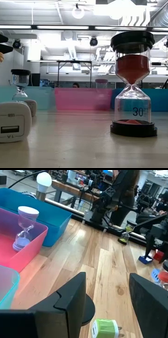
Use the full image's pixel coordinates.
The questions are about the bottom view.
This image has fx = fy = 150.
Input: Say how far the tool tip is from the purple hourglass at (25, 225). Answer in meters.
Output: 0.304m.
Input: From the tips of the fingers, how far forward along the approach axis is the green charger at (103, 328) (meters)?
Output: 0.088m.
